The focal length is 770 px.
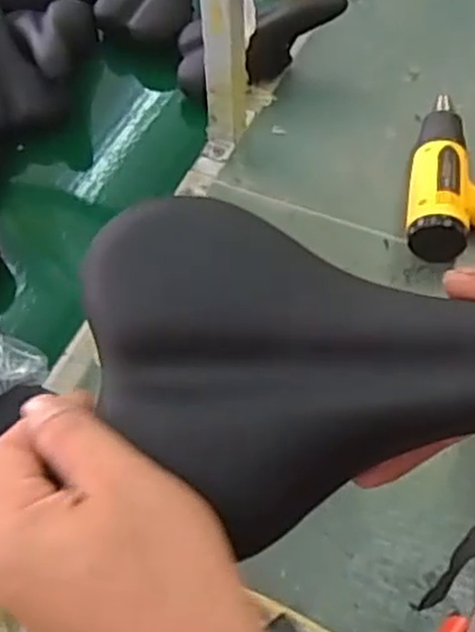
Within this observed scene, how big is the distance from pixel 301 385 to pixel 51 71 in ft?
3.23

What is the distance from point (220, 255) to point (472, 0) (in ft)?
3.60

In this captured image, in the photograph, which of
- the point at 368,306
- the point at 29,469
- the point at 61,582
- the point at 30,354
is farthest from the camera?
the point at 30,354

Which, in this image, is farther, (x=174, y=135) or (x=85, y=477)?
(x=174, y=135)

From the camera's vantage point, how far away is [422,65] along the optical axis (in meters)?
1.16

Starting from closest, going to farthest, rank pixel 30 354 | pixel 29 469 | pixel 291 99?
pixel 29 469 → pixel 30 354 → pixel 291 99

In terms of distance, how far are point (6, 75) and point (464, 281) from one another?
97.3cm

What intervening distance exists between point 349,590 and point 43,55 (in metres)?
0.87

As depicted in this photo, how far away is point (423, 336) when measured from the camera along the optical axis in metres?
0.33

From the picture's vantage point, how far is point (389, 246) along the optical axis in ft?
3.24

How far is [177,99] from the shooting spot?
3.912 ft

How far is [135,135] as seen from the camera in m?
1.20

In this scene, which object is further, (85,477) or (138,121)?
(138,121)

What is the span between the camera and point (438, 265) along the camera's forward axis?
96.7 centimetres

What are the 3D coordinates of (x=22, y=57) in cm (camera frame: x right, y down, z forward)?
(-32.6, -39.3, 115.5)

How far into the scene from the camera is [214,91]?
3.444 feet

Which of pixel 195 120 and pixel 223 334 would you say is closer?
pixel 223 334

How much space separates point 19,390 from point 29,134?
19.41 inches

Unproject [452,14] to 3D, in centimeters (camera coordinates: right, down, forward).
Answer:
(33.9, -47.8, 123.8)

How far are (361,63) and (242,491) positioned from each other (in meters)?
0.96

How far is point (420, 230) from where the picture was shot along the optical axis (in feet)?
3.13

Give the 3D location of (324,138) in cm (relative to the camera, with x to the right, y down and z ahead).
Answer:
(12.3, -25.2, 110.2)

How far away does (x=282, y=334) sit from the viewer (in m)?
0.33
